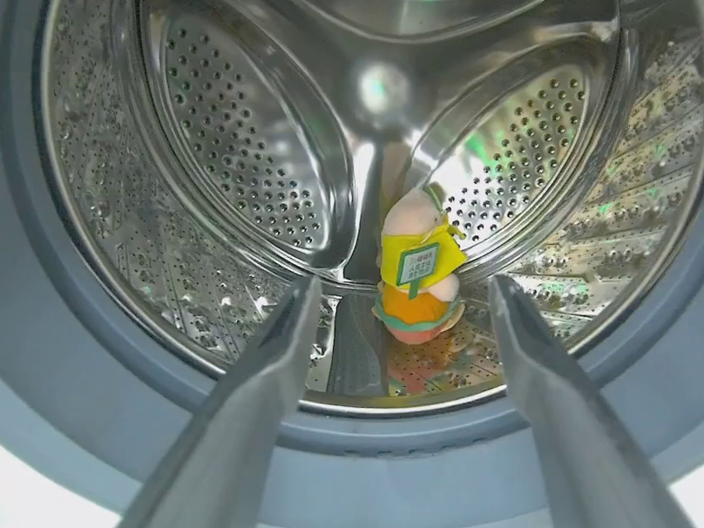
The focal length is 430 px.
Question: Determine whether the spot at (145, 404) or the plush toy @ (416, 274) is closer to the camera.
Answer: The spot at (145, 404)

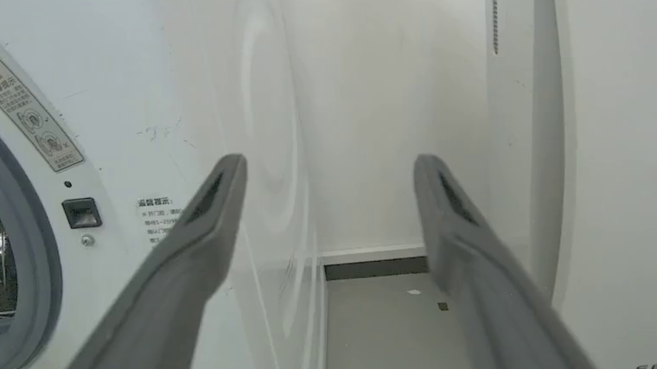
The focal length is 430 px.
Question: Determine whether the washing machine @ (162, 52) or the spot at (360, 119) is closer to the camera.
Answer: The washing machine @ (162, 52)

